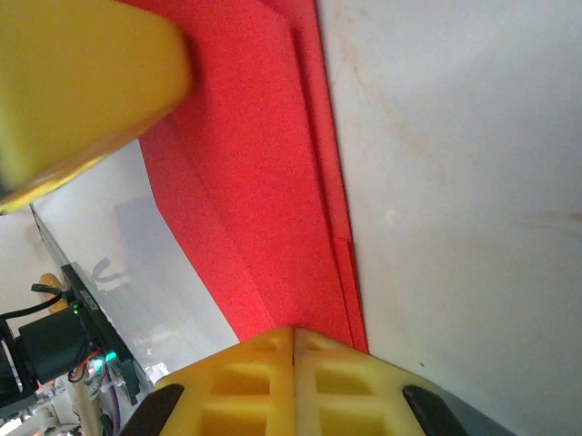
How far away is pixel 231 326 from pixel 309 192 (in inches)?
2.84

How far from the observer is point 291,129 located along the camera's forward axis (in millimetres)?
69

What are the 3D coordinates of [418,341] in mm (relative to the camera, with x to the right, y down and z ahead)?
(24, 23, 65)

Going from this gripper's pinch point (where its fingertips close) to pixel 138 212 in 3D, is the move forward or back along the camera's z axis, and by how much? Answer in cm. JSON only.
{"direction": "forward", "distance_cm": 7.0}

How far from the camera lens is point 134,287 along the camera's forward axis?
21.9 cm

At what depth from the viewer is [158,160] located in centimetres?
12.4

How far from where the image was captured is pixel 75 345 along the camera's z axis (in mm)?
352

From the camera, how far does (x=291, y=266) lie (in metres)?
0.083

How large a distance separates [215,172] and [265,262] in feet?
0.090

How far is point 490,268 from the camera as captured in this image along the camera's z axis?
1.99 inches

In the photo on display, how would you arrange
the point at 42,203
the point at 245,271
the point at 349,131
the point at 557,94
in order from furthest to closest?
the point at 42,203, the point at 245,271, the point at 349,131, the point at 557,94

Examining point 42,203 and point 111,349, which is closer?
point 111,349

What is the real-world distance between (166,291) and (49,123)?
0.411ft

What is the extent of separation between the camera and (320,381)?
2.82 inches

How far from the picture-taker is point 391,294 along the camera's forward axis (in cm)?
6.6

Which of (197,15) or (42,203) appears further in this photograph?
(42,203)

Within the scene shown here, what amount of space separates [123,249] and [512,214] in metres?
0.207

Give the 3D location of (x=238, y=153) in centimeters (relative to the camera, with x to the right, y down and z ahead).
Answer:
(-1.2, -1.5, 8.4)

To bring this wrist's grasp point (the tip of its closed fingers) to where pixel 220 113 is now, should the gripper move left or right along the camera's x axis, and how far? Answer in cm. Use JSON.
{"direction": "left", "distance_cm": 1.7}

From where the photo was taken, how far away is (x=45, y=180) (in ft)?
0.217

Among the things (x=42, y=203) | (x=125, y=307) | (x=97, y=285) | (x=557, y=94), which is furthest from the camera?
(x=42, y=203)

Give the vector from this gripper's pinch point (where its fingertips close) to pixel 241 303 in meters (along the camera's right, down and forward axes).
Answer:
(-0.016, -0.007, 0.018)

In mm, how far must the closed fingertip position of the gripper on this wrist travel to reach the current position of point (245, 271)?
24

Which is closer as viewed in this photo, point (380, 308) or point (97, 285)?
point (380, 308)

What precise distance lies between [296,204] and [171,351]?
16.4 centimetres

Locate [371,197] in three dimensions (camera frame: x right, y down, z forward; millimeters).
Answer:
(14, -4, 62)
